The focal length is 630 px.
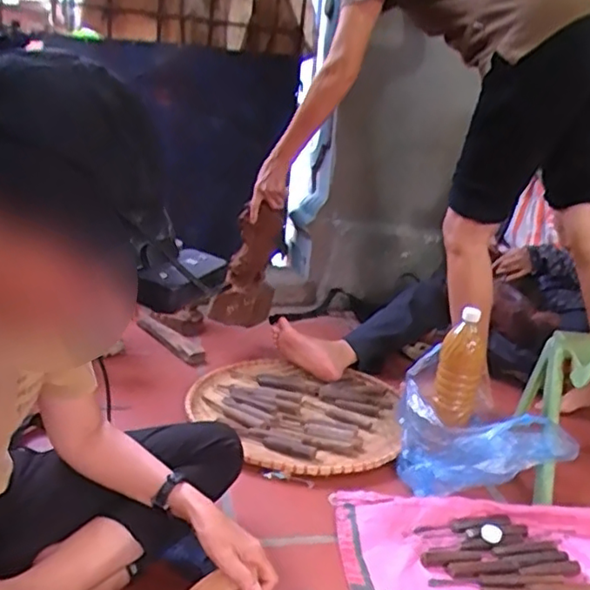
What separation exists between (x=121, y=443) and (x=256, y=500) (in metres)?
0.289

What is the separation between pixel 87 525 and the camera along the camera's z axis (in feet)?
2.701

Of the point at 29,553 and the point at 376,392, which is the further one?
the point at 376,392

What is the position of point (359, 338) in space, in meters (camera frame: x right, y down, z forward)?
(0.164, 0.111, 1.582)

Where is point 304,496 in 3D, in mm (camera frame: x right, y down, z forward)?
(16, 354, 1101)

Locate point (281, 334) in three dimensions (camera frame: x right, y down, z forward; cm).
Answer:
(-3.3, 9.8, 154.4)

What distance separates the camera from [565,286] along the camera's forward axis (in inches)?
63.97

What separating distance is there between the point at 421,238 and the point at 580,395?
78.5 cm

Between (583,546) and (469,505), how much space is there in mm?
185

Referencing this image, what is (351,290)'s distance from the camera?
211.6cm

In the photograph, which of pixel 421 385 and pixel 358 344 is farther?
pixel 358 344

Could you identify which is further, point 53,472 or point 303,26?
point 303,26

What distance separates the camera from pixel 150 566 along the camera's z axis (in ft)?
2.899

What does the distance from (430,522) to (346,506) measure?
0.464 ft

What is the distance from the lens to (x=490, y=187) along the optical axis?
1.278m

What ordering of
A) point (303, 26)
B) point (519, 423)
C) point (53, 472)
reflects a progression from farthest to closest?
point (303, 26)
point (519, 423)
point (53, 472)

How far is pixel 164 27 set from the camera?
66.74 inches

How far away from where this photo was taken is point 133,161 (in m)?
0.491

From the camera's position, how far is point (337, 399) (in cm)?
143.2

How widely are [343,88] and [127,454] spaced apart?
84.2 cm

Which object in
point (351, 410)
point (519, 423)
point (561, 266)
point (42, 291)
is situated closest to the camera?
point (42, 291)

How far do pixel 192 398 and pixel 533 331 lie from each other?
816mm

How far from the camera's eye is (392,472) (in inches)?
46.33
